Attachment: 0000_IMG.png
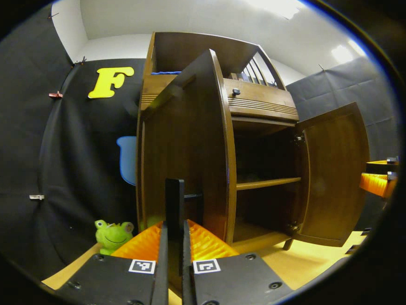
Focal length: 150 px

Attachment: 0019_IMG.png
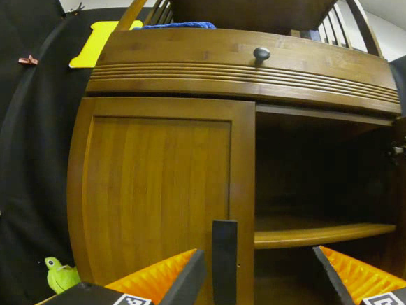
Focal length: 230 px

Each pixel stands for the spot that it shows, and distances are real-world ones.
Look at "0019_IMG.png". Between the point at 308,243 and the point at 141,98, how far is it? 35.7 cm.
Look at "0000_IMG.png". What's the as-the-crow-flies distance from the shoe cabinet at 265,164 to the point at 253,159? 12.2 cm.
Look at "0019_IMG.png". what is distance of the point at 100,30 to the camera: 85.9 cm.
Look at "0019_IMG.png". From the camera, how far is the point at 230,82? 32.4 cm.
